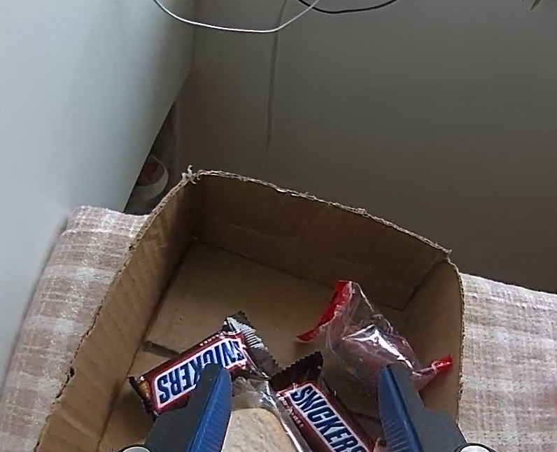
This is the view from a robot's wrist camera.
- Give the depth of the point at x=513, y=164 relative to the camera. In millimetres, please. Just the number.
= 668
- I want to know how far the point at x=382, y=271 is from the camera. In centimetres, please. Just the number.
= 25.9
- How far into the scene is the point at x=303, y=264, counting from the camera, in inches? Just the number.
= 10.7
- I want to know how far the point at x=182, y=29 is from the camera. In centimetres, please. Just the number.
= 50.9
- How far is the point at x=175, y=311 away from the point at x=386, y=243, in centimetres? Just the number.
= 13.1
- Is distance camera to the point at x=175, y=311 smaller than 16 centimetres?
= no
